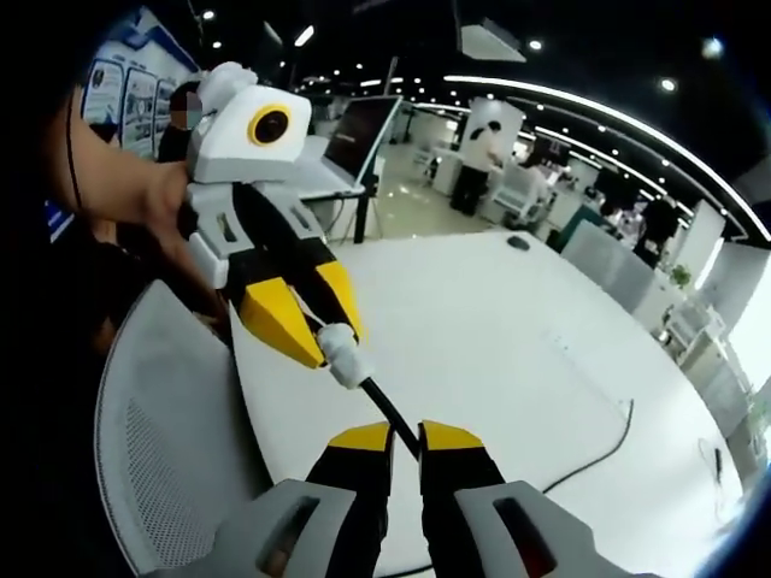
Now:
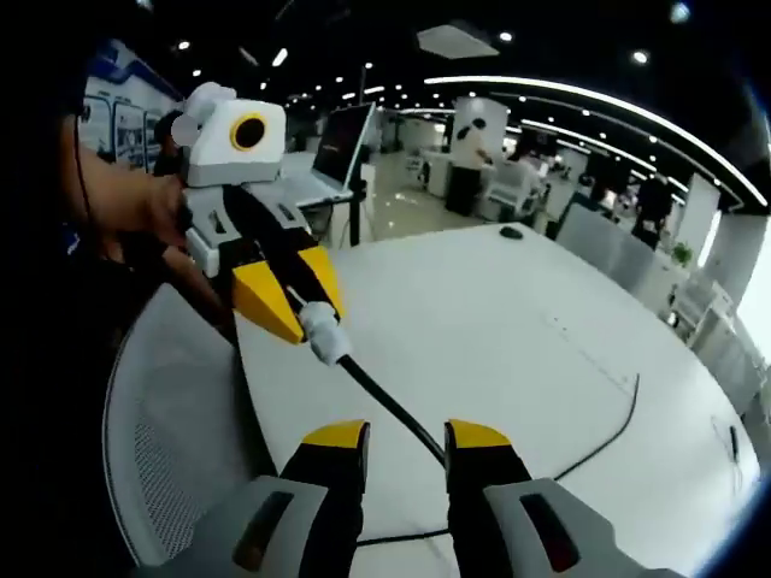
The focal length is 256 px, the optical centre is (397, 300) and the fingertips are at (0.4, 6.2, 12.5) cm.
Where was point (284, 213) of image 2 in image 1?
[299, 220]
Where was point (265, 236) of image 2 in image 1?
[279, 246]
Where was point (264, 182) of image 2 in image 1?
[278, 181]
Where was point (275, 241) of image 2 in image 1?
[290, 253]
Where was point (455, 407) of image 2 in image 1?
[443, 412]
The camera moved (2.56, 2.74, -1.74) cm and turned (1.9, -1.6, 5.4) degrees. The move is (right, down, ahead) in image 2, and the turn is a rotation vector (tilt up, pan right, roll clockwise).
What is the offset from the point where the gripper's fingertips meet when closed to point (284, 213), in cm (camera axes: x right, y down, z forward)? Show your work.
Same point in image 1: (299, 220)
Lens distortion: too large to triangulate
Depth ~ 15.6 cm
Right of the camera ~ -7.7 cm
Down from the camera ~ -5.9 cm
Offset = (right, down, depth) - fingertips = (-7.7, -5.9, 15.6) - (0.4, 6.2, 12.5) = (-8.1, -12.1, 3.1) cm
Between the fingers? no
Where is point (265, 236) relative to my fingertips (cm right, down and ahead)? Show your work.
Same point in image 1: (279, 246)
Lens distortion: too large to triangulate
Depth ~ 15.1 cm
Right of the camera ~ -8.8 cm
Down from the camera ~ -4.2 cm
Offset = (right, down, depth) - fingertips = (-8.8, -4.2, 15.1) - (0.4, 6.2, 12.5) = (-9.2, -10.4, 2.6) cm
Between the fingers? no
